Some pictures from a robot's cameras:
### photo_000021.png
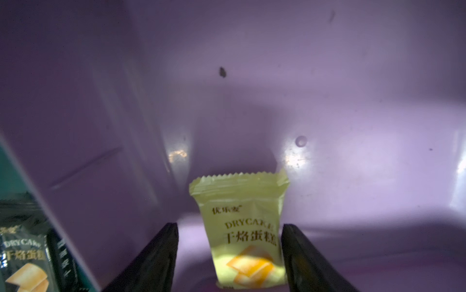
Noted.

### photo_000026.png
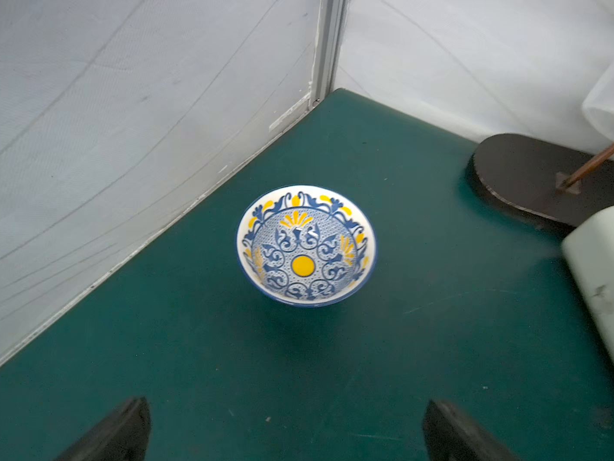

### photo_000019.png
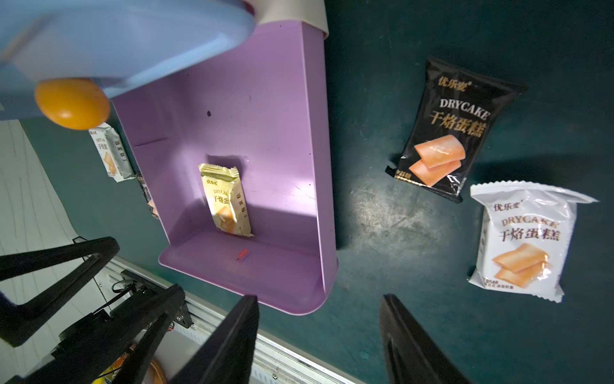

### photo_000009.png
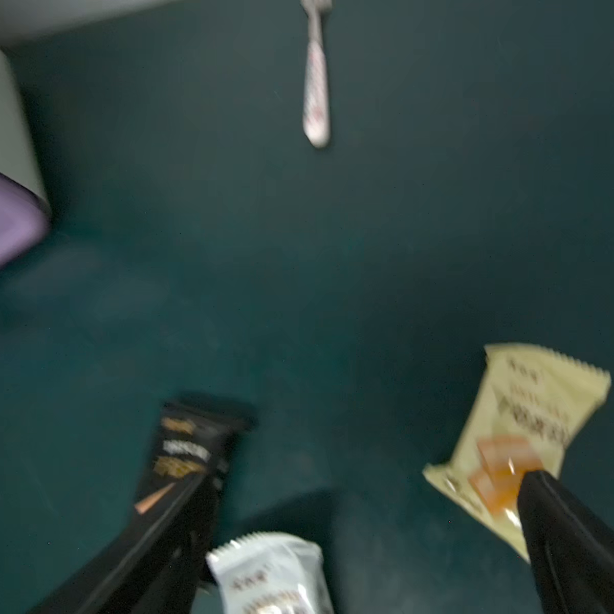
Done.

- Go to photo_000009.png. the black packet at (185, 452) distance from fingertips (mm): 130
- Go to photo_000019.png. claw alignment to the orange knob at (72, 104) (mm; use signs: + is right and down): -111, -76
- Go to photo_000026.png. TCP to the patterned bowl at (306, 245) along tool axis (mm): 208
